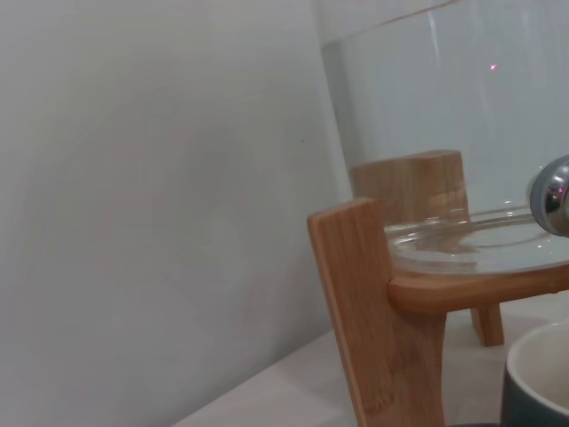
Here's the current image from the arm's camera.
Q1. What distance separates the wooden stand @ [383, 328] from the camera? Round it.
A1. 27 centimetres.

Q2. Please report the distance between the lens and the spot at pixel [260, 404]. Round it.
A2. 39 centimetres.

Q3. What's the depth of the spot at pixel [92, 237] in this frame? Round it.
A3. 35 centimetres.

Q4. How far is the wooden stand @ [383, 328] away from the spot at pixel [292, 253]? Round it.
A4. 20 centimetres.

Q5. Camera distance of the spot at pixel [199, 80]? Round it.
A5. 39 centimetres.

